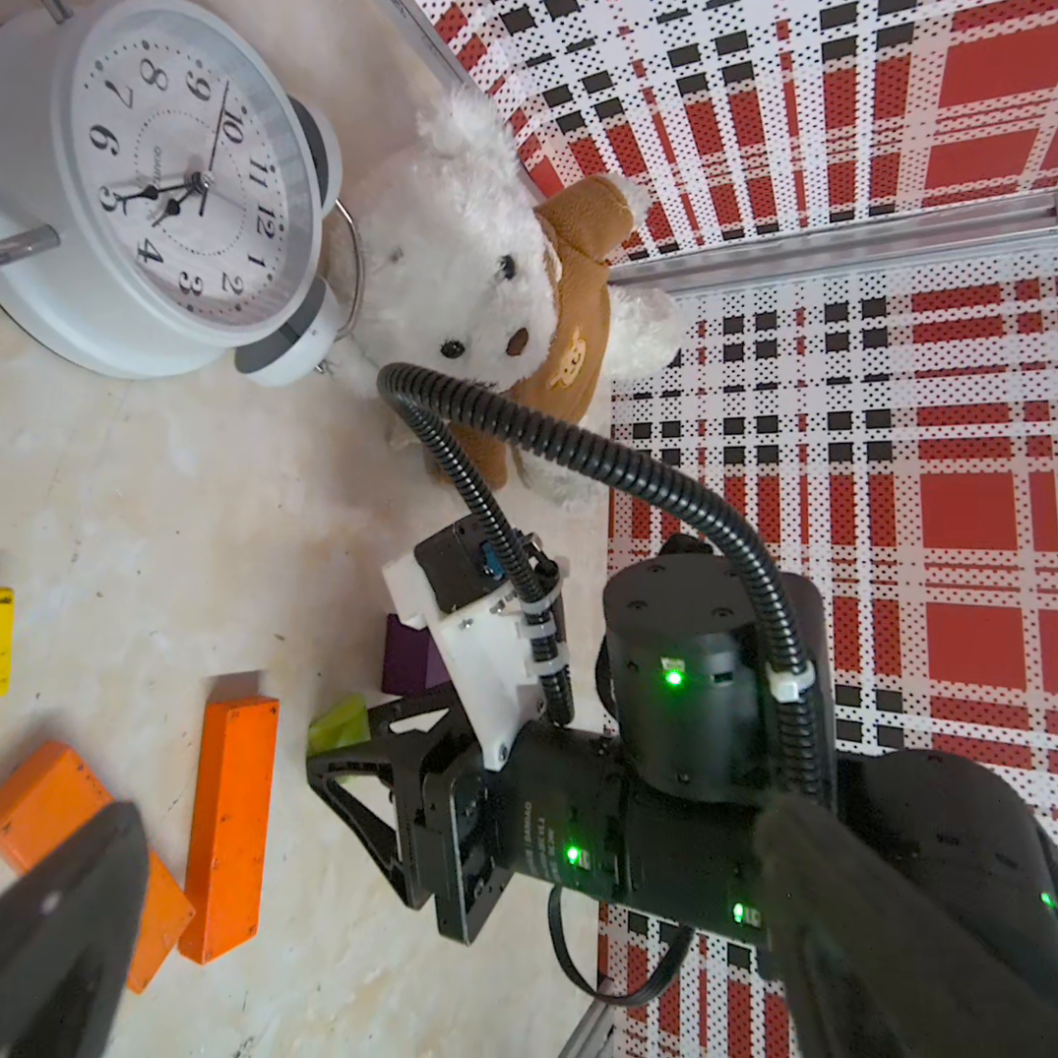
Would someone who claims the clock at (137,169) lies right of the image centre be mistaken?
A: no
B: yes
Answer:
B
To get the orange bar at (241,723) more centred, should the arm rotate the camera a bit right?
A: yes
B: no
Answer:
B
